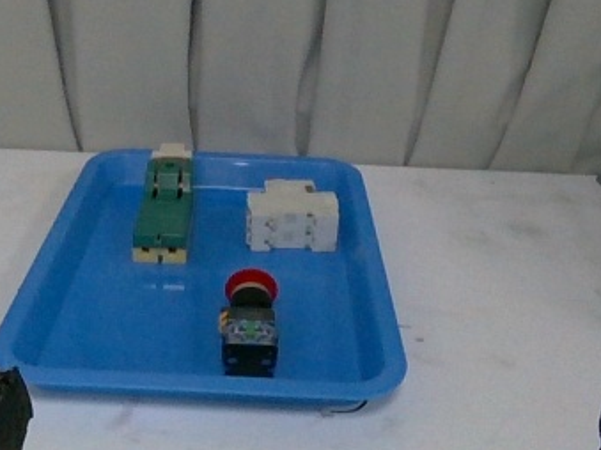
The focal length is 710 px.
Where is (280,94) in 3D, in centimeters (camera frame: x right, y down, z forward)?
(-2.0, -12.7, 69.3)

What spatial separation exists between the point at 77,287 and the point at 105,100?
234 mm

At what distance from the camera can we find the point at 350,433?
43.8 centimetres

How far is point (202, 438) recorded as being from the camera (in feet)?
1.389

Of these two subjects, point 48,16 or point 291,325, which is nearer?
point 291,325

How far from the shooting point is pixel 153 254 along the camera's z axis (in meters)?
0.560

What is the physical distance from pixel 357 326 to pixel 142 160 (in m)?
0.279

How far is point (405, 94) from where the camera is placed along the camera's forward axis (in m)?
0.703

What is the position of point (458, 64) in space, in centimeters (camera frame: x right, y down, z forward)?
(14.9, -15.2, 68.8)

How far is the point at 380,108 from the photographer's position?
711 millimetres

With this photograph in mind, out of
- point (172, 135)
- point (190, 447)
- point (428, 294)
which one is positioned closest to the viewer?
point (190, 447)

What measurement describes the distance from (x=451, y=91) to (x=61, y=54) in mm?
382

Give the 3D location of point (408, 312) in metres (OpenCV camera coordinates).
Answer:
(0.082, 0.067, 0.549)

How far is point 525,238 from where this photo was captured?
2.158ft

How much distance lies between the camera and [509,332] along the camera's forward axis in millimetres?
539

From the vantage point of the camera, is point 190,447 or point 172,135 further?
point 172,135

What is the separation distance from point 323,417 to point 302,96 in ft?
1.193

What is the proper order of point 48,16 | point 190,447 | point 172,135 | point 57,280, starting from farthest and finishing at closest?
point 172,135
point 48,16
point 57,280
point 190,447

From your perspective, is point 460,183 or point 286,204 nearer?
point 286,204

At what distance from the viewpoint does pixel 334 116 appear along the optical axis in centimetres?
71.1

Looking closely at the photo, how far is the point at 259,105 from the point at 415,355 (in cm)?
31.0

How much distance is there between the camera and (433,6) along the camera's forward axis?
664 mm

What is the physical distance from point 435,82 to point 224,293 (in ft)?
1.016
